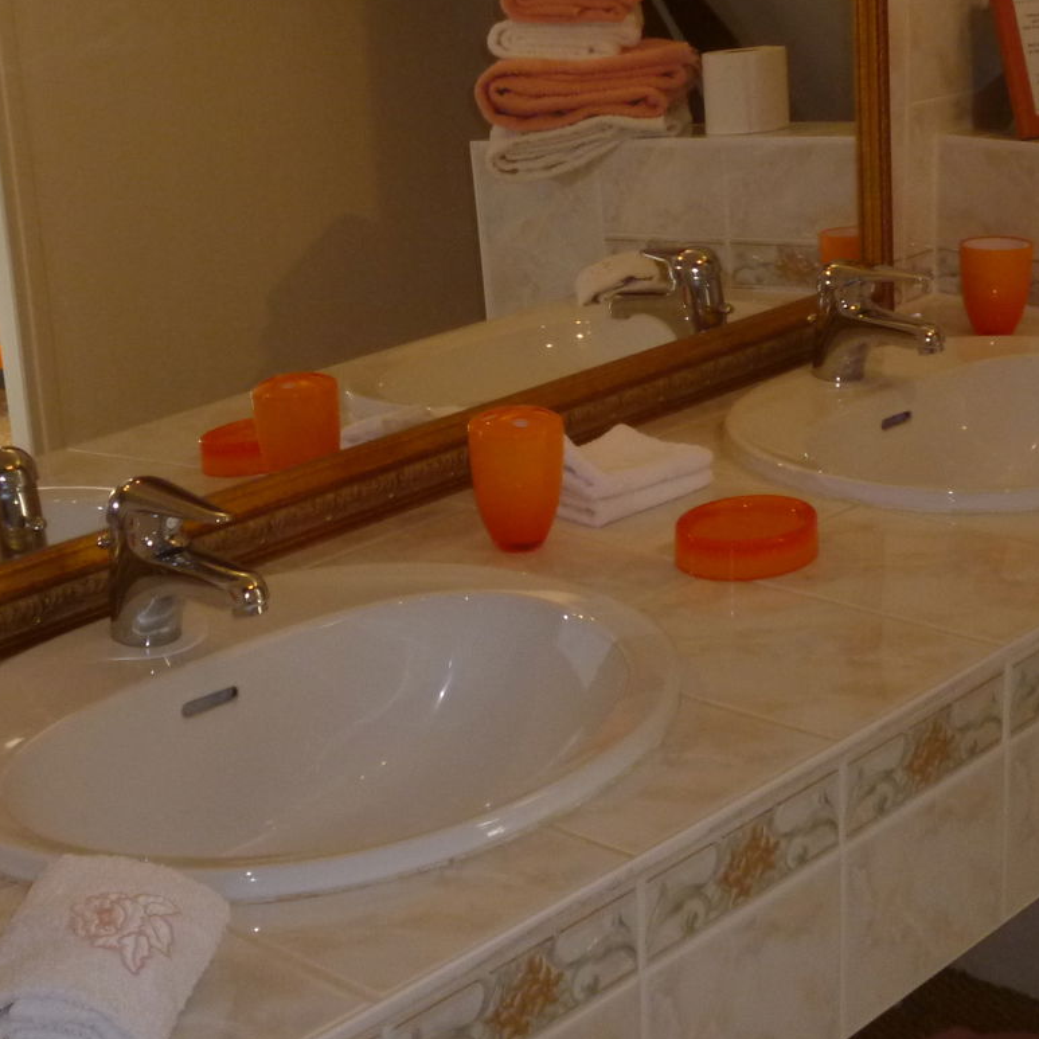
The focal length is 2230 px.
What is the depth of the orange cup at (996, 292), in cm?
235.6
